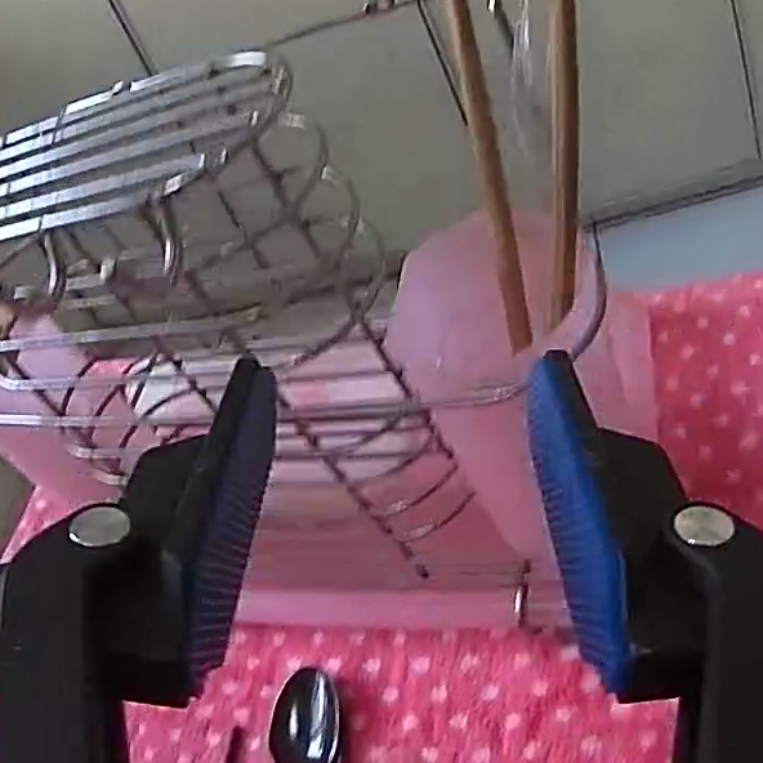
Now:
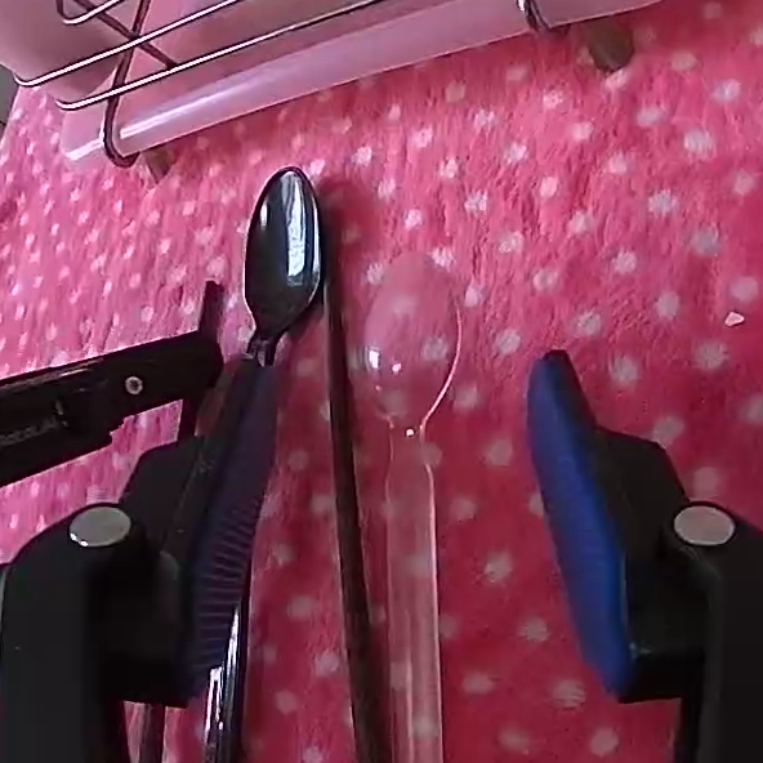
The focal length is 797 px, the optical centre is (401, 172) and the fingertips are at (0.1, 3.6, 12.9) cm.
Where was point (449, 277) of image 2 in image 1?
out of view
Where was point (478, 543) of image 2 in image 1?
out of view
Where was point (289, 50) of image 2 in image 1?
[327, 592]
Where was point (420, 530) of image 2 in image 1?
out of view
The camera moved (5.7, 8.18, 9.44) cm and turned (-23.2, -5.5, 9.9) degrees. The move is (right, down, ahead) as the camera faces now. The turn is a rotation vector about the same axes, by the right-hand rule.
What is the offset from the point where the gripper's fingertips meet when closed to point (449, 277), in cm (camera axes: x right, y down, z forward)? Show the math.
Match in image 1: out of view, so can't triangulate
Depth by eye ≈ 21.8 cm
Right of the camera = (x - centre x) · depth / focal length = (449 - 401) · 21.8 / 797 = 1.3 cm
Down from the camera = (y - centre y) · depth / focal length = (277 - 172) · 21.8 / 797 = 2.9 cm
Offset = (right, down, depth) - fingertips = (1.3, 2.9, 21.8) - (0.1, 3.6, 12.9) = (1.2, -0.7, 8.9) cm
Would the fingertips close on that exact spot? no
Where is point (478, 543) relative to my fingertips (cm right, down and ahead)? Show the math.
Match in image 1: out of view, so can't triangulate
Depth by eye ≈ 17.7 cm
Right of the camera ≈ 1.9 cm
Down from the camera ≈ 9.0 cm
Offset = (right, down, depth) - fingertips = (1.9, 9.0, 17.7) - (0.1, 3.6, 12.9) = (1.8, 5.4, 4.8) cm
Would the fingertips close on that exact spot? no
